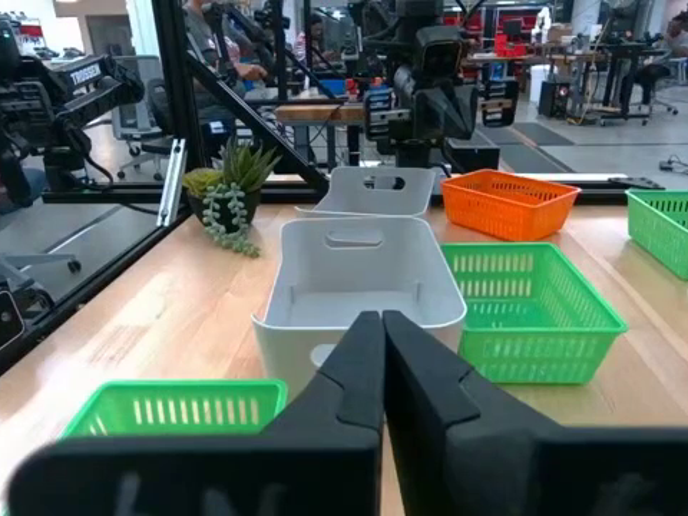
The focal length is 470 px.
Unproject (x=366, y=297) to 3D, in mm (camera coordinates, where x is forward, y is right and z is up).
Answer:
(482, 23, -41)

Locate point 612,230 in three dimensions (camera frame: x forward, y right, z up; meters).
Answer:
(0.668, 0.388, 0.040)

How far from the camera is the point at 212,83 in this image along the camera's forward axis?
2.479ft

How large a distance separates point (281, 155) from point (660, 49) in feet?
14.438

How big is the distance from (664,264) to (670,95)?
178.17 inches

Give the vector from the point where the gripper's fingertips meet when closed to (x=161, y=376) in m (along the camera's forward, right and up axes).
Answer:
(0.265, -0.158, -0.077)

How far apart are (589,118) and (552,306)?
171.51 inches

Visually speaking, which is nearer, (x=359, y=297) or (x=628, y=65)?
(x=359, y=297)

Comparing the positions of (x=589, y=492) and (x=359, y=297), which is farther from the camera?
(x=359, y=297)

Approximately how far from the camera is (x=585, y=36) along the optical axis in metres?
3.825

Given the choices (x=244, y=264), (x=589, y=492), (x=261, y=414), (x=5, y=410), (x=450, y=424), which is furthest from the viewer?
(x=244, y=264)

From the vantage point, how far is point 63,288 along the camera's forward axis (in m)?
0.527

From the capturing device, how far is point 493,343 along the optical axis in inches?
13.11

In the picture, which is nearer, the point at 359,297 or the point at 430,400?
the point at 430,400

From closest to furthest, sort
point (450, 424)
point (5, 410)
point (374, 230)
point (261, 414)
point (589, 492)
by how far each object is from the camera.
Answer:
point (589, 492), point (450, 424), point (261, 414), point (5, 410), point (374, 230)

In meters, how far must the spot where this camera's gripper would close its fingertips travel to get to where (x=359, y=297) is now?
0.374

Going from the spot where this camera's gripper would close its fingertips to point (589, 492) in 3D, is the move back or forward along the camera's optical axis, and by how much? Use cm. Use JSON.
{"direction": "back", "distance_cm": 7.3}

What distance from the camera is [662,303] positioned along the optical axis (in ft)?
1.537

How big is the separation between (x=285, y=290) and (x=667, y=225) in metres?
0.432

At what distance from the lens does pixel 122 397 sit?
0.261 meters

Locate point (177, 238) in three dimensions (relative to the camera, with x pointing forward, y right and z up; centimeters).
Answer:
(66.8, -24.1, 2.8)

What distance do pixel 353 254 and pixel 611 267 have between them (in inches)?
12.55

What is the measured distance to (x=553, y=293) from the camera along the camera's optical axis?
0.430 metres

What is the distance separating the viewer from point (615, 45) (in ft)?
12.557

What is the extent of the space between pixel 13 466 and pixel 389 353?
319 mm

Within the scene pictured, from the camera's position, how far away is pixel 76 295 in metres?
0.501

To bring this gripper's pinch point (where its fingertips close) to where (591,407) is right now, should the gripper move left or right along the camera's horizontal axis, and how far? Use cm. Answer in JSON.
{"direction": "right", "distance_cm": 16.7}
